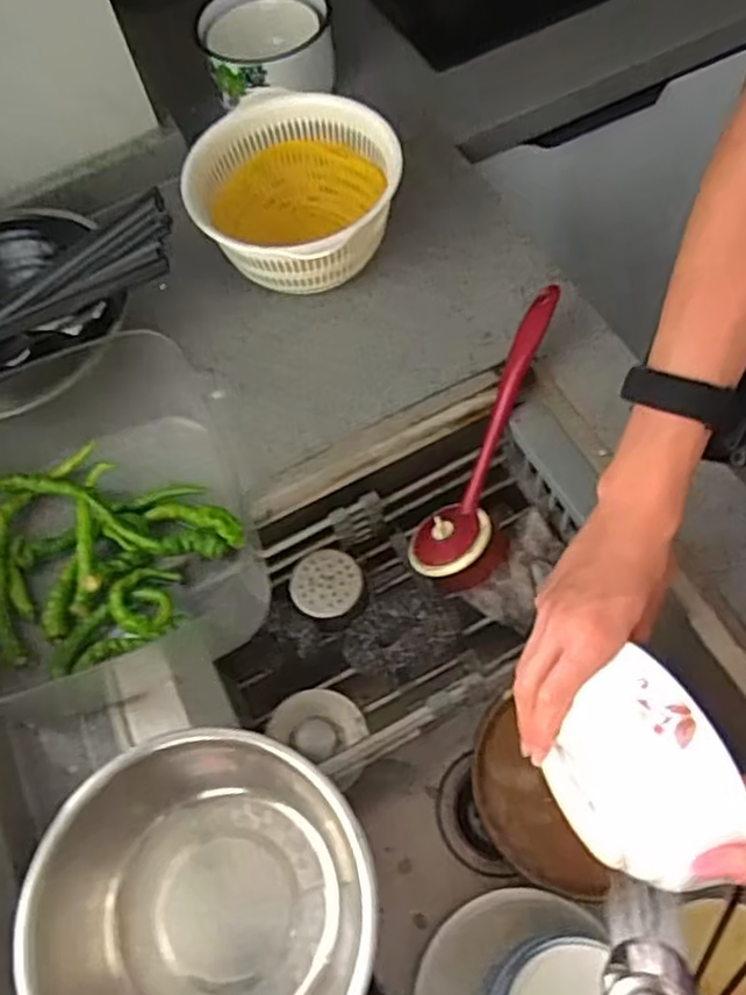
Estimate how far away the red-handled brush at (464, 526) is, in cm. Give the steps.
Edges: (558, 285), (414, 571)
Physical size across the view ≈ 28.2 cm
Size in the image = √((558 - 414)² + (571 - 285)²) = 320 px
Focal length ≈ 780 px
Depth = focal length × physical size / size in the image = 780 × 28.2 / 320 = 68.7 cm
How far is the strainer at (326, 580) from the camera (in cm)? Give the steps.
Edges: (288, 584), (364, 584)
Physical size across the view ≈ 6.5 cm
Size in the image = 364 - 288 = 76 px
Depth = focal length × physical size / size in the image = 780 × 6.5 / 76 = 66.7 cm
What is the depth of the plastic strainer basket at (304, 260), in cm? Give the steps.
Edges: (179, 187), (397, 187)
Physical size across the view ≈ 20.6 cm
Size in the image = 397 - 179 = 218 px
Depth = focal length × physical size / size in the image = 780 × 20.6 / 218 = 73.7 cm
